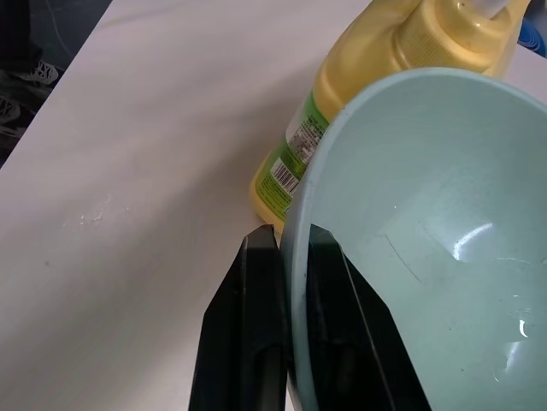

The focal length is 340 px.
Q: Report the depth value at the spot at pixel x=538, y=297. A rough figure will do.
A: 142 mm
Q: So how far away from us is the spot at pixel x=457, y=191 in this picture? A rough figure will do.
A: 142 mm
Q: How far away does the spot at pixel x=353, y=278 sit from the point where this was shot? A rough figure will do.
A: 69 mm
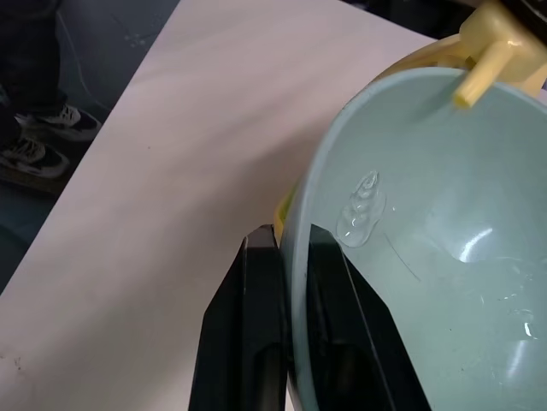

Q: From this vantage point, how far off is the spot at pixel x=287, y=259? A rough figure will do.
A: 73 mm
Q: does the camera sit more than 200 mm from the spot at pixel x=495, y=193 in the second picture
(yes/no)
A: No
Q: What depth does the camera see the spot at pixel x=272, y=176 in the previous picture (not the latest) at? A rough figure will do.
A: 204 mm
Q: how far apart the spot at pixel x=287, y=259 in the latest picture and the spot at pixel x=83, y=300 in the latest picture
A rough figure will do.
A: 200 mm
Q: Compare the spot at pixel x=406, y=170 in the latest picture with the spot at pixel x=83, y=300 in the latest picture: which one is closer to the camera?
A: The spot at pixel x=406, y=170 in the latest picture
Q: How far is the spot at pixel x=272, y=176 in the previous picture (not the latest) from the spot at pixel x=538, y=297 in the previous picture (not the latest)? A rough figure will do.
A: 141 mm
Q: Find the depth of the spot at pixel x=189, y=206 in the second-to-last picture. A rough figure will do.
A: 236 mm
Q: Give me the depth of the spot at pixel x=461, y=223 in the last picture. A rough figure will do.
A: 143 mm
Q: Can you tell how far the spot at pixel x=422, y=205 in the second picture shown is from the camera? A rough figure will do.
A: 139 mm
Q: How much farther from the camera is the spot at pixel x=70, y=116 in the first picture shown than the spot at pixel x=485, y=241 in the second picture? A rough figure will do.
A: 94 mm
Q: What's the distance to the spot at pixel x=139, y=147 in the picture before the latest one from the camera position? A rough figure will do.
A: 244 mm
